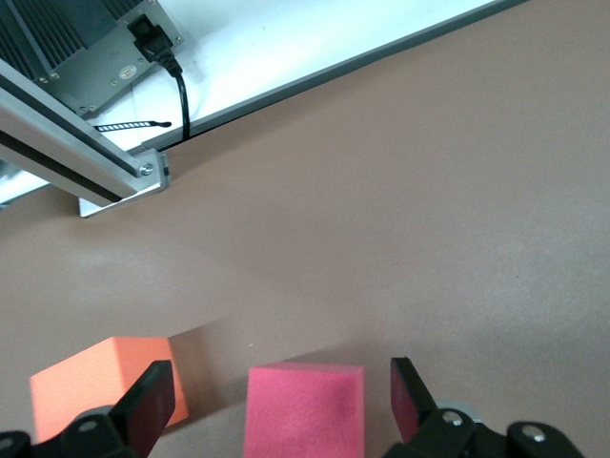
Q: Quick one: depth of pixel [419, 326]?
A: 24.8 cm.
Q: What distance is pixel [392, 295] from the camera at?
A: 25.8 cm.
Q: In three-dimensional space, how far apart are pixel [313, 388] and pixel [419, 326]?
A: 9.2 cm.
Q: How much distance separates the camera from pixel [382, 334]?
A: 25.2 cm.
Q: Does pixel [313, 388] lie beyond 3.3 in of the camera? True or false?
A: True.
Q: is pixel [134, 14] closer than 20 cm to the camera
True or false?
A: False.
